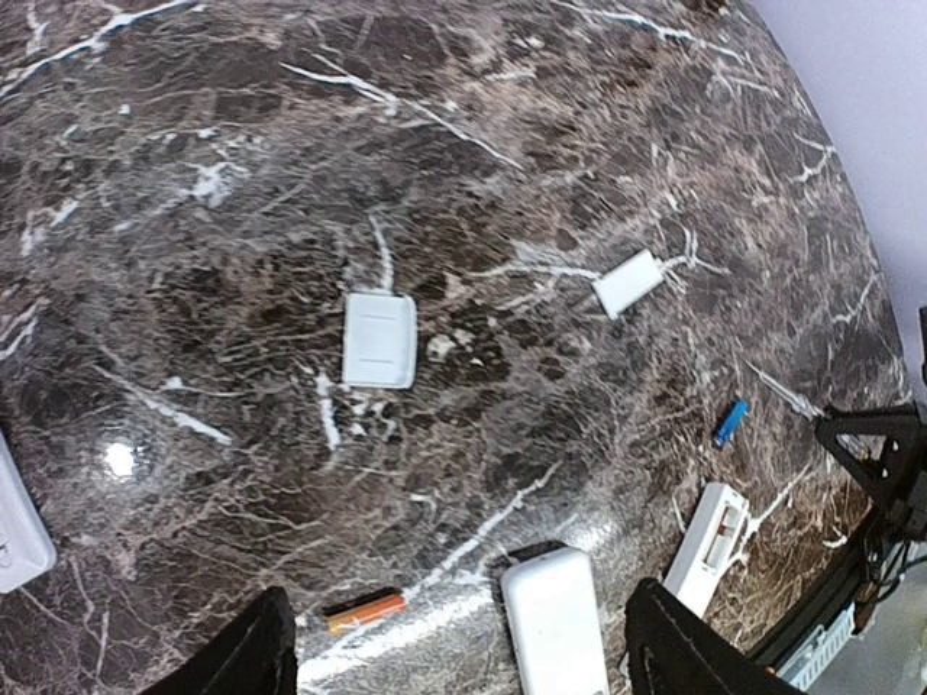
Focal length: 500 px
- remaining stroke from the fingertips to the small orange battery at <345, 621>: 86 millimetres
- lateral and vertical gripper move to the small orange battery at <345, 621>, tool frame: 57 millimetres to the left / 132 millimetres down
